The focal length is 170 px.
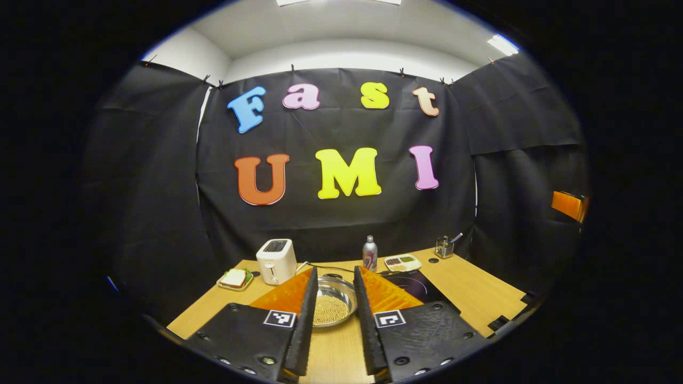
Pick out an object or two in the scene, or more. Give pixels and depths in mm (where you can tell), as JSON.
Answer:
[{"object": "matt wood-look table", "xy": [470, 290]}, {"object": "shiny metal pot", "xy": [331, 301], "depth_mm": 456}, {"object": "toaster", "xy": [275, 260], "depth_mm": 540}, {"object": "wall", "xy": [160, 213]}]

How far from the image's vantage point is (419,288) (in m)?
0.415

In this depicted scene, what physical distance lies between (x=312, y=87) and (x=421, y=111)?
0.754m

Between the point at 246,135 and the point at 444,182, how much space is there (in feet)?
4.058

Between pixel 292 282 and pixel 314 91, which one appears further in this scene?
pixel 314 91

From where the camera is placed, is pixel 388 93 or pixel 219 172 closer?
pixel 219 172

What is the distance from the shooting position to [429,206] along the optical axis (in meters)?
0.920

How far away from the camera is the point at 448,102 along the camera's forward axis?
954 mm

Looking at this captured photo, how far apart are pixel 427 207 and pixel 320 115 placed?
2.869 ft

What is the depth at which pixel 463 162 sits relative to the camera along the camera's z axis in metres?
0.897

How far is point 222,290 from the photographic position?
0.438 meters

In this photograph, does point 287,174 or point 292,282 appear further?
point 287,174

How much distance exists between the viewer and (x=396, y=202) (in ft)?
2.959

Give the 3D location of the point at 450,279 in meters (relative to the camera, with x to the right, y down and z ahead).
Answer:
(0.404, 0.355, 0.456)

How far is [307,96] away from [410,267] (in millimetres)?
1178

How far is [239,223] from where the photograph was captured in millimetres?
823

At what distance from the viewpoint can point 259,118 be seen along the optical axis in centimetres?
85.1

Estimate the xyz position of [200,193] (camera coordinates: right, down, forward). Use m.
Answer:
(-0.840, -0.010, 0.767)
